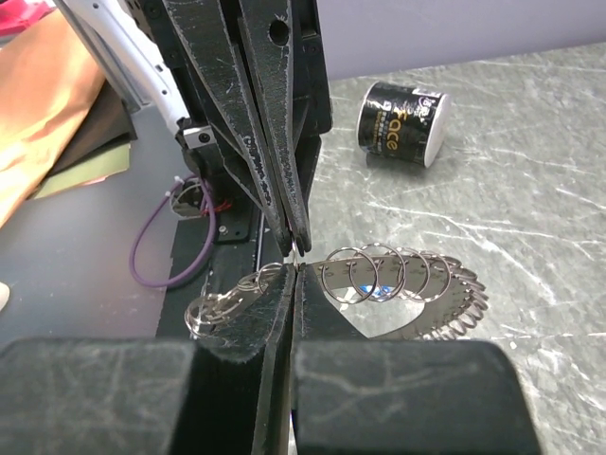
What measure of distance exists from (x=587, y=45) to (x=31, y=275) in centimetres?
98.8

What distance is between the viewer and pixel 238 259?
0.507 meters

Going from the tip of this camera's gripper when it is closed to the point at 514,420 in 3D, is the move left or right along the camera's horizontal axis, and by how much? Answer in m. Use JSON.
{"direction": "right", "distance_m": 0.022}

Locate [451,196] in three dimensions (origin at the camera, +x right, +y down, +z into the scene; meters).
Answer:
(0.193, -0.040, 0.508)

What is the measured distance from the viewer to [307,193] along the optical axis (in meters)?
0.165

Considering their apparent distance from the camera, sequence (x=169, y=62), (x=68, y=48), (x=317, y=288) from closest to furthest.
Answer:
(x=317, y=288), (x=169, y=62), (x=68, y=48)

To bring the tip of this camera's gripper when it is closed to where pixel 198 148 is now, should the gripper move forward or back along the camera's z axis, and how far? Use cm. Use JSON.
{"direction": "forward", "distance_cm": 30.2}

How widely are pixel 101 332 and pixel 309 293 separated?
0.471 metres

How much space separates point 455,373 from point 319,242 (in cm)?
47.1

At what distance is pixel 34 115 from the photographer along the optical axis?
70.5 centimetres

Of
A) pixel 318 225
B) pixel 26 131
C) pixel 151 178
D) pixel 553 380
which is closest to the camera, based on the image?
pixel 553 380

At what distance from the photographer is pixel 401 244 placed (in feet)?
1.573

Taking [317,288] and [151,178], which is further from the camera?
[151,178]

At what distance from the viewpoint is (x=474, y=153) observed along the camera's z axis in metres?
0.546

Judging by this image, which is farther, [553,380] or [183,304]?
[183,304]

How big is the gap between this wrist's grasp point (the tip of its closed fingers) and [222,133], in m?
0.068

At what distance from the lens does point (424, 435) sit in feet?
0.095

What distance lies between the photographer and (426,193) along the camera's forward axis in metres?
0.518

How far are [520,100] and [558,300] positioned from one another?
34.6 cm

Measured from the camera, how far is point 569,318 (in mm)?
392

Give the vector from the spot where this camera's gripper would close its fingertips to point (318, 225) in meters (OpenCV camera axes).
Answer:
(0.017, -0.019, 0.370)

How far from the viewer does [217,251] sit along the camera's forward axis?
51.7 centimetres

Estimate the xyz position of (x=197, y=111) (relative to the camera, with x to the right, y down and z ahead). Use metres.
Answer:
(-0.056, -0.057, 0.186)

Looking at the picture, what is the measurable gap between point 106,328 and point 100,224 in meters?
0.188

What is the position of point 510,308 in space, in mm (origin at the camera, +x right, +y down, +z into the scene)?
(222, 92, 409)

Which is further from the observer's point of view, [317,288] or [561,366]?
[561,366]

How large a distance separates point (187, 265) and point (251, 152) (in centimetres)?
40.9
